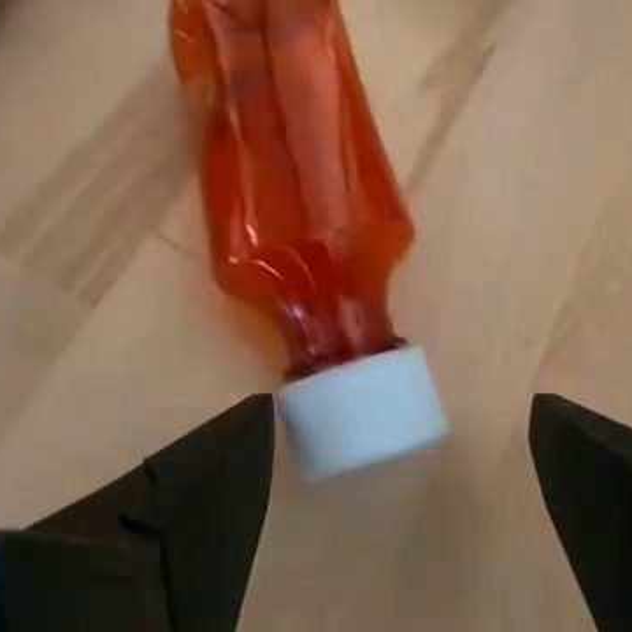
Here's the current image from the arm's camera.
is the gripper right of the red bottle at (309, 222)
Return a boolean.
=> true
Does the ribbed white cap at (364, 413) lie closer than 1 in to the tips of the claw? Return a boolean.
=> true
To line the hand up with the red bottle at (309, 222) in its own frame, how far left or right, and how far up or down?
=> left by 0.7 in and up by 1.4 in
